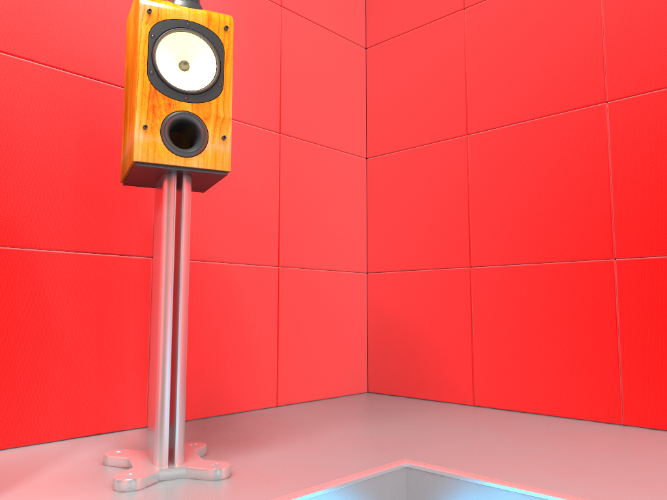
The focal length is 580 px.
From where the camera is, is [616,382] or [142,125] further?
[616,382]

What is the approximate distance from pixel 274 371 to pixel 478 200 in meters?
0.97

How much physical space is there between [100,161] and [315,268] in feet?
2.96

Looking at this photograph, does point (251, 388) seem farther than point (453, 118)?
No

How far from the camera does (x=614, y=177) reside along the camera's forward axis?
1.80 m

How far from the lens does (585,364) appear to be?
182 cm

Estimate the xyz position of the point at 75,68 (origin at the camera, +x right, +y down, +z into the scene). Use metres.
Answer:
(-0.72, -0.51, 1.62)

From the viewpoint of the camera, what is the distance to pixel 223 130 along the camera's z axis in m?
1.26

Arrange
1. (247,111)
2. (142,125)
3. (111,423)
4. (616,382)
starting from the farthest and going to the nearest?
1. (247,111)
2. (616,382)
3. (111,423)
4. (142,125)

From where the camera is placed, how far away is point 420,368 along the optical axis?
2241 millimetres

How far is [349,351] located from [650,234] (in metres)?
1.18

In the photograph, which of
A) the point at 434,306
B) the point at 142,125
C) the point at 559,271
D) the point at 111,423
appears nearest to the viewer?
the point at 142,125

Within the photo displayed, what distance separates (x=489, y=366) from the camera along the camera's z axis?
80.4 inches

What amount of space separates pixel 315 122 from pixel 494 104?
688 millimetres

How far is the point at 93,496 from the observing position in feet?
3.50

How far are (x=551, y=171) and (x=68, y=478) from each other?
165cm

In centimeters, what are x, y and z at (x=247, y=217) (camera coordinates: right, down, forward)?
(-30, -12, 202)

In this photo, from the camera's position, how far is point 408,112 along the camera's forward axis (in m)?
2.38

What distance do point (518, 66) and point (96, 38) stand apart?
1396 mm

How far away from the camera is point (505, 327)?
79.2 inches

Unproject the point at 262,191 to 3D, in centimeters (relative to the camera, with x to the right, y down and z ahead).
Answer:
(-26, -21, 208)

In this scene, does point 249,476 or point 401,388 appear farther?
point 401,388

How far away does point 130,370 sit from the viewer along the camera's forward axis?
1.67 metres
